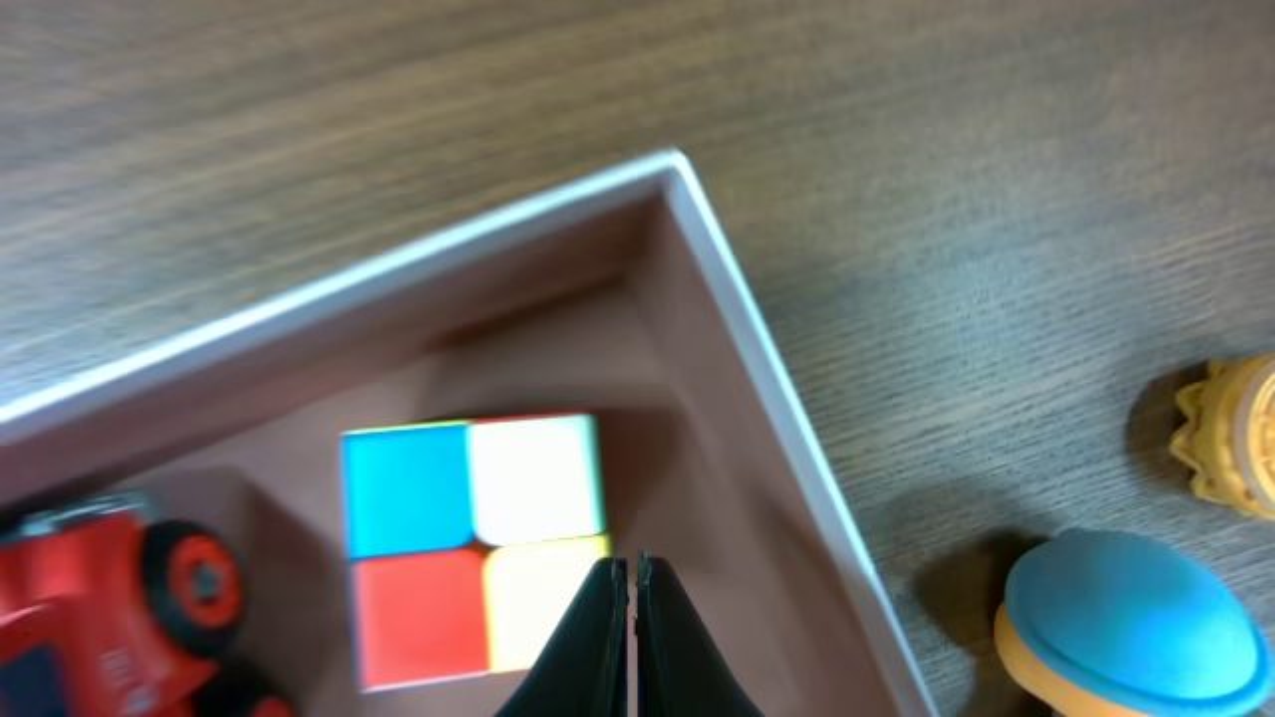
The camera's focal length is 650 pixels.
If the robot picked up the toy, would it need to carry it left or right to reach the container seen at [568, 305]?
Right.
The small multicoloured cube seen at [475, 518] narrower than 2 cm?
No.
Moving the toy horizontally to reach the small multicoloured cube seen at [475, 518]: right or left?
Right.
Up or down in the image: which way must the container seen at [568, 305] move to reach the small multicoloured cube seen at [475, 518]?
Down.
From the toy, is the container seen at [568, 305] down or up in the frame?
Up.
